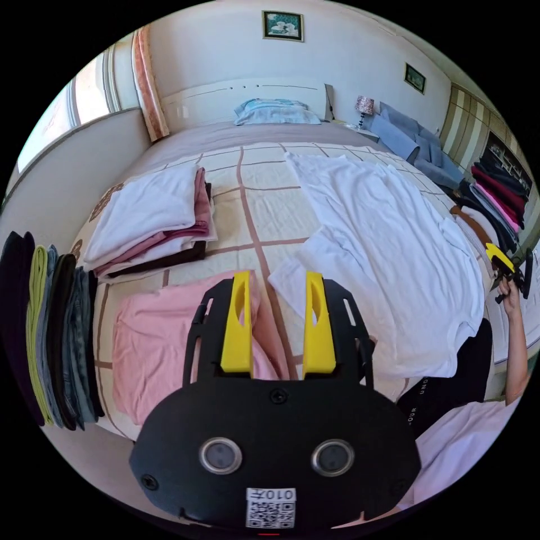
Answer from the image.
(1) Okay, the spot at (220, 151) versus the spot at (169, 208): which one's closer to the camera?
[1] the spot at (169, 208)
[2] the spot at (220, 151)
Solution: [1]
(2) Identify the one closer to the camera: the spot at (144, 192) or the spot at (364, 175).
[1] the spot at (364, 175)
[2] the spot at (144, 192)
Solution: [2]
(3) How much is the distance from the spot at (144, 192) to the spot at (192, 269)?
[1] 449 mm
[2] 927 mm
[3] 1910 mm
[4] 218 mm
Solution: [4]
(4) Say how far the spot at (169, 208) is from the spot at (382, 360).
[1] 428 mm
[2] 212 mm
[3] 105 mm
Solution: [1]
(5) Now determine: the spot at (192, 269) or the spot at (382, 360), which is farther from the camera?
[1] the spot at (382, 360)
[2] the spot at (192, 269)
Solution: [2]
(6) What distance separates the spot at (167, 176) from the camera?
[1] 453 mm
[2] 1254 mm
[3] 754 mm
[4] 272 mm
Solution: [4]
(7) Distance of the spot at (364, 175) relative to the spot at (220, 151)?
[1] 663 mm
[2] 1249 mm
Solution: [1]
